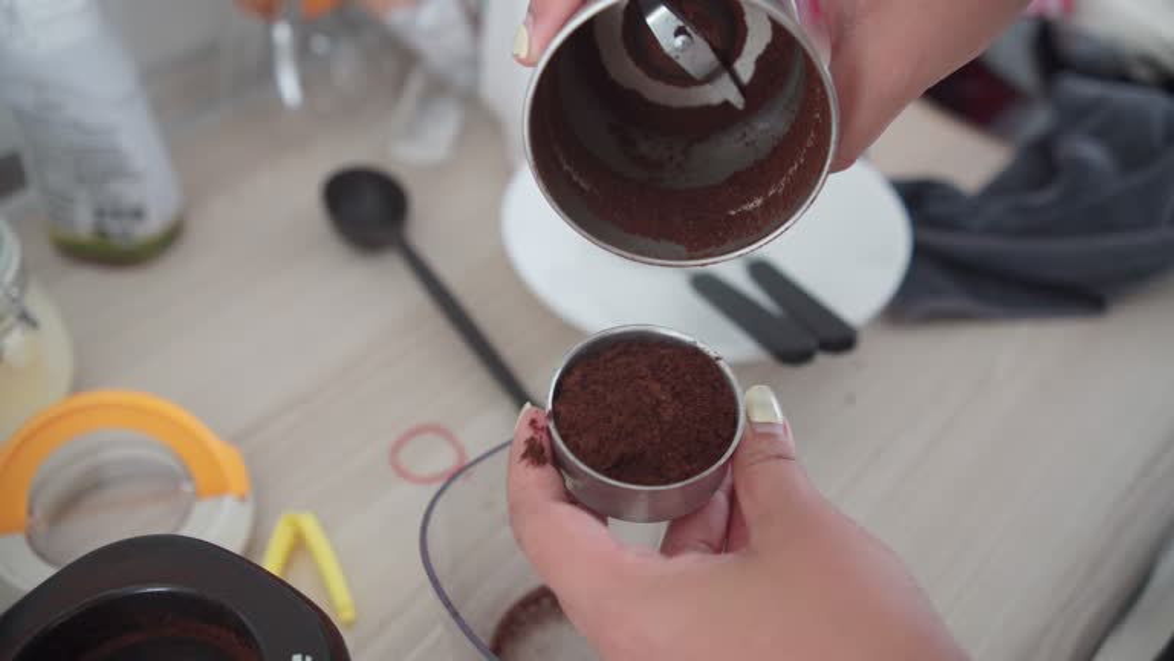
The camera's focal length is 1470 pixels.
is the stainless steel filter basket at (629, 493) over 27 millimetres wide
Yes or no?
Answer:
Yes
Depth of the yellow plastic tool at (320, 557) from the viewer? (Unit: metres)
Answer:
About 0.553 metres
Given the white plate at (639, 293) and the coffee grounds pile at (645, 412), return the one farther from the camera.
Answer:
The white plate
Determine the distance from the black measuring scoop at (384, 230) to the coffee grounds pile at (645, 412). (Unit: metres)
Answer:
About 0.222 metres
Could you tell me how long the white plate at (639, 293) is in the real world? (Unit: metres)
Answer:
About 0.174 metres
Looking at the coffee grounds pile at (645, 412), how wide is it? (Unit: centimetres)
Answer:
About 6.1 centimetres
